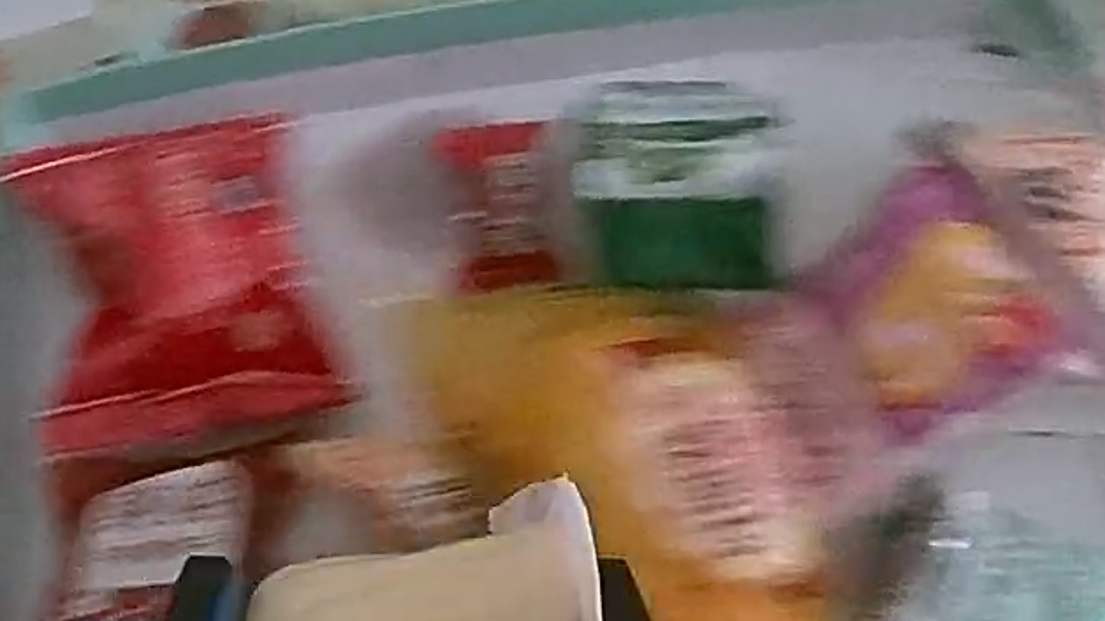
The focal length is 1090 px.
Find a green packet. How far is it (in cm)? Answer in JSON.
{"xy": [681, 168], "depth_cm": 21.3}
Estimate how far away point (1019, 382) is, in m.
0.174
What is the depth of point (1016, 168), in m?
0.205
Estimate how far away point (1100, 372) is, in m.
0.173
